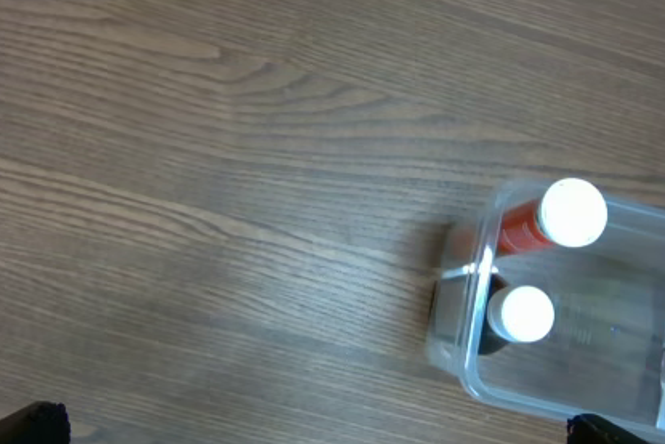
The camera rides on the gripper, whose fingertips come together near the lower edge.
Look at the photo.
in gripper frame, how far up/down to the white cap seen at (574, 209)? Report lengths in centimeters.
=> Down: 2.3cm
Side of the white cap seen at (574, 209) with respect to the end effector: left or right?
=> Right
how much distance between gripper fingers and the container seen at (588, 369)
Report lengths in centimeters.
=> 37.3cm
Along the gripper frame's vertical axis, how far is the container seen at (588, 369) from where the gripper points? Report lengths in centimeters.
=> Down: 18.5cm
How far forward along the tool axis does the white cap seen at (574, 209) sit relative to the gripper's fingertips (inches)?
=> 6.6in
